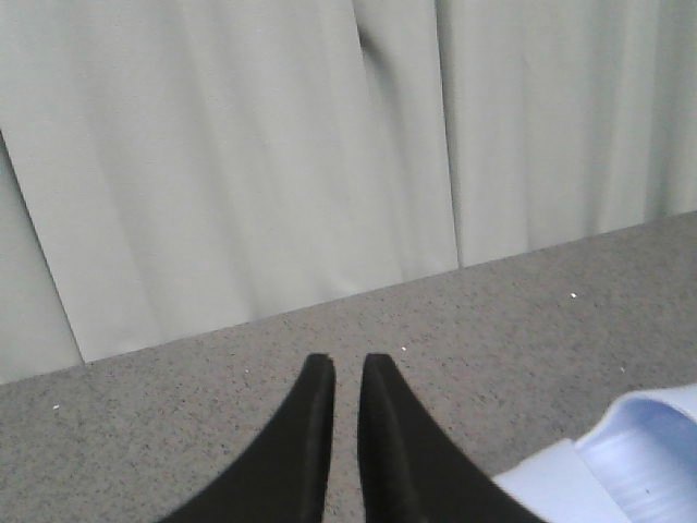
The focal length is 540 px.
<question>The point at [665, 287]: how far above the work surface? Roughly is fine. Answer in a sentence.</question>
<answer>Measured up from the work surface, the point at [665, 287] is at 0 centimeters.</answer>
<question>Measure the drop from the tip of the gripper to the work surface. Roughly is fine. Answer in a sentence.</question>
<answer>To bring its tips level with the work surface, the hand must descend 26 centimeters.</answer>
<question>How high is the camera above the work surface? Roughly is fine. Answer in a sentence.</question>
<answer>The lens's height over the work surface is 34 centimeters.</answer>
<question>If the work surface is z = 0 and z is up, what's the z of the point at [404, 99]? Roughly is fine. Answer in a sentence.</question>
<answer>The point at [404, 99] is 21 centimeters above the work surface.</answer>
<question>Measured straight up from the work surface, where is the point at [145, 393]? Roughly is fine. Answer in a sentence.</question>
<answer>Measured up from the work surface, the point at [145, 393] is at 0 centimeters.</answer>
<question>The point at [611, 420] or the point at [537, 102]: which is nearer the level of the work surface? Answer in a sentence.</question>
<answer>Of the point at [611, 420] and the point at [537, 102], the point at [611, 420] is lower.</answer>
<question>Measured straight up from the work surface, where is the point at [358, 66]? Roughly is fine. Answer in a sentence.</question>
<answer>Relative to the work surface, the height of the point at [358, 66] is 25 centimeters.</answer>
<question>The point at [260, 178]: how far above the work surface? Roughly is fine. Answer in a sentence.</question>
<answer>Relative to the work surface, the height of the point at [260, 178] is 16 centimeters.</answer>
